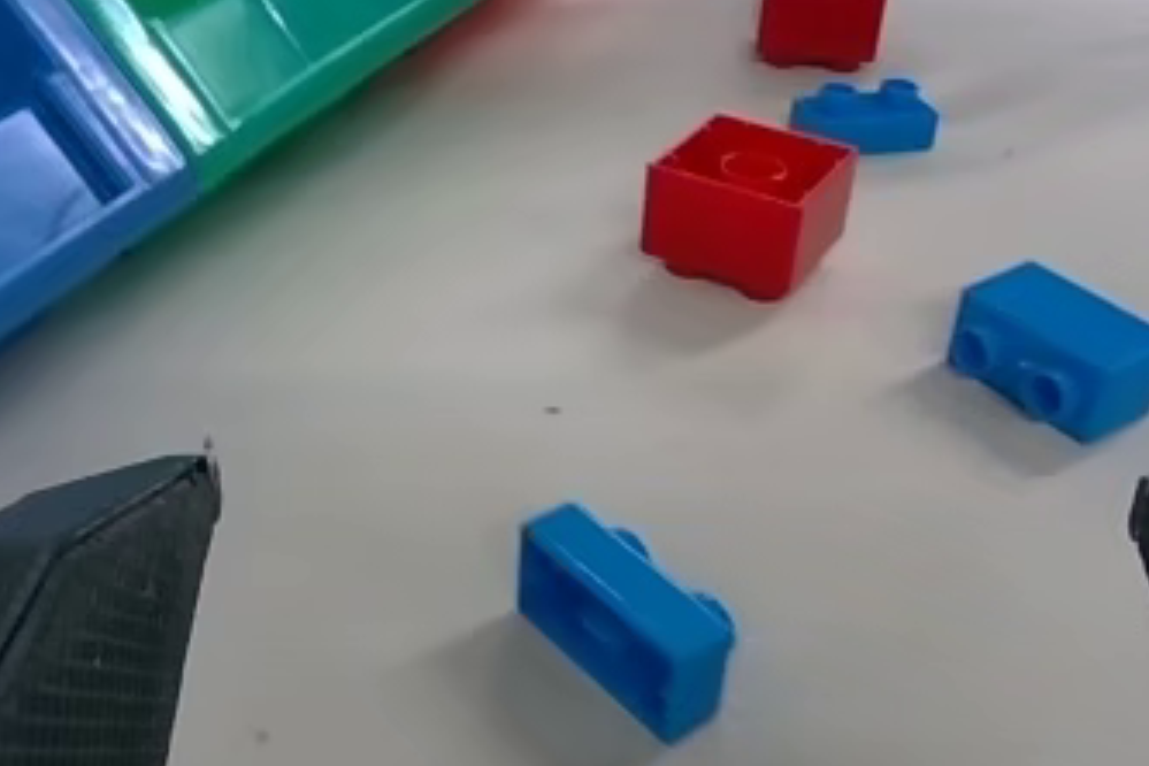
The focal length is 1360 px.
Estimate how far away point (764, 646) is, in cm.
18.6
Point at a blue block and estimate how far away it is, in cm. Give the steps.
Location: (626, 615)
Edges: (523, 525), (719, 699)
Apparent span = √((719 − 523)² + (699 − 525)²) = 262 px
Physical span ≈ 3.5 cm
Distance from the camera = focal length × physical span / apparent span = 1360 × 3.5 / 262 = 18.2 cm
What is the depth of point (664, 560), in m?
0.20
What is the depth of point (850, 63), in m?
0.36
